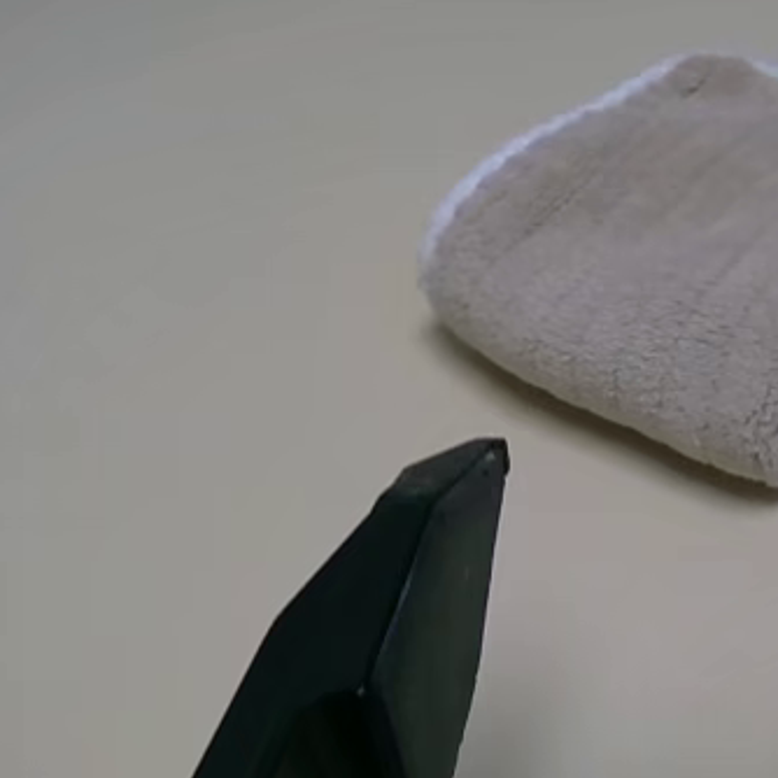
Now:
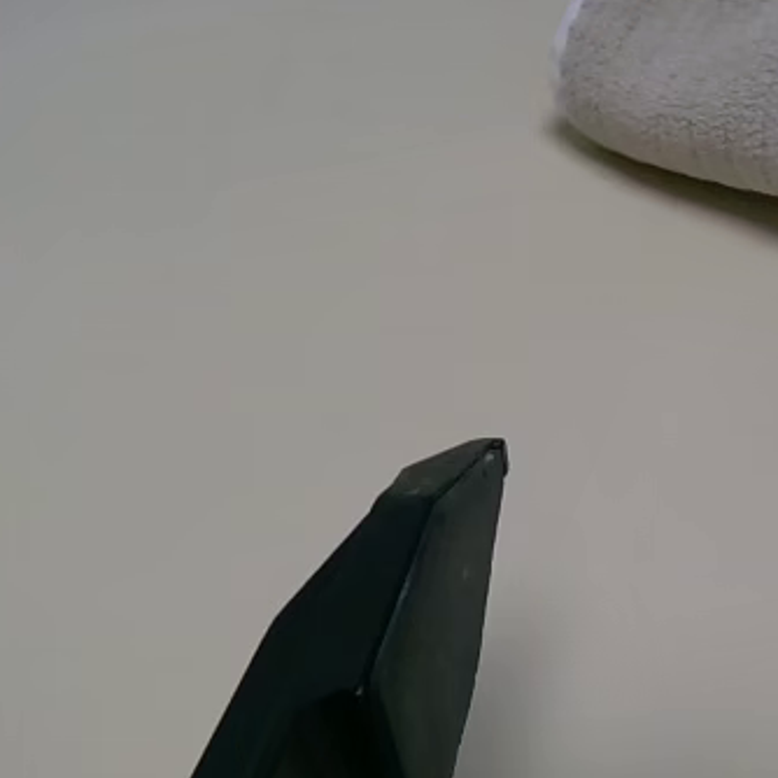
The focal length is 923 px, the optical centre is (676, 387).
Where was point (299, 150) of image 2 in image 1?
[51, 369]
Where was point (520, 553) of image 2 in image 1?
hidden
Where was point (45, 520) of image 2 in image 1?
out of view
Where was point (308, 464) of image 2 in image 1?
[103, 734]
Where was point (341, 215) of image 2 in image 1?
[106, 436]
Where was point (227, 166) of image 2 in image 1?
out of view
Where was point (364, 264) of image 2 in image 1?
[138, 487]
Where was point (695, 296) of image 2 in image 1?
hidden
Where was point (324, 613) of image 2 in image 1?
on the gripper
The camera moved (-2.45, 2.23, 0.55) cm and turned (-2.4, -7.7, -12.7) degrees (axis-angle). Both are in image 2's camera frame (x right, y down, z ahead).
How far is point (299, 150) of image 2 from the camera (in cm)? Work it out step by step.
Same point in image 1: (51, 369)
Lens distortion: small
Without the rotation = (51, 369) rotated by (2.4, 7.7, 12.7) degrees = (236, 219)
Disparity in y = 219 − 150 = 69 px
Pixels from centre = 219 − 387 = -168 px
Depth = (focal length × move down − pixels from centre × move ahead) / disparity = (923 × 2.23 − (-168) × 0.55) / 69 = (2058.29 − (-92.4)) / 69 = 2150.69 / 69 = 31.2 cm
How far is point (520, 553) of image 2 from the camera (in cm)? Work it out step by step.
Same point in image 1: hidden, so can't triangulate
Estimated depth ≈ 19.0 cm
